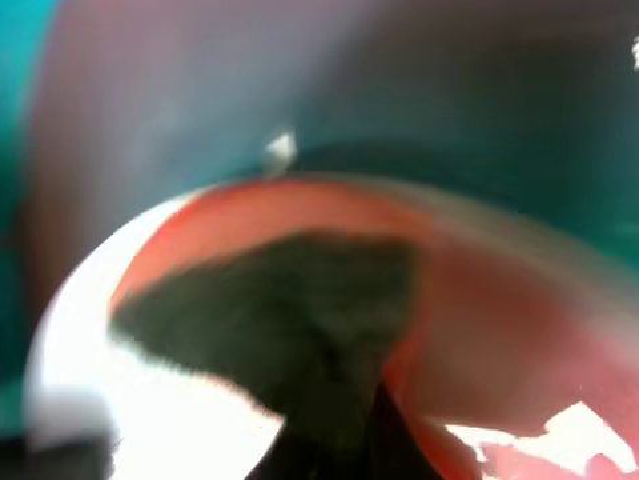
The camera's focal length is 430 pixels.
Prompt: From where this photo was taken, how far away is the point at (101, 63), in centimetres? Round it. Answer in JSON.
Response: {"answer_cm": 11}

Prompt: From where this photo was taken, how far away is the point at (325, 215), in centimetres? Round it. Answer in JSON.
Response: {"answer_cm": 10}

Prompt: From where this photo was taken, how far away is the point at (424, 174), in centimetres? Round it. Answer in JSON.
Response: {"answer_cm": 9}

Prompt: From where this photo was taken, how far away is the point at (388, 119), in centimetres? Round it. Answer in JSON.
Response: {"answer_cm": 9}

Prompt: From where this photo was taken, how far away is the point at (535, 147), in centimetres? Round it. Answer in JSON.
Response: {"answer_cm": 8}

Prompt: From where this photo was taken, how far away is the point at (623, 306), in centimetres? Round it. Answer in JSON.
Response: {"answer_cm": 8}

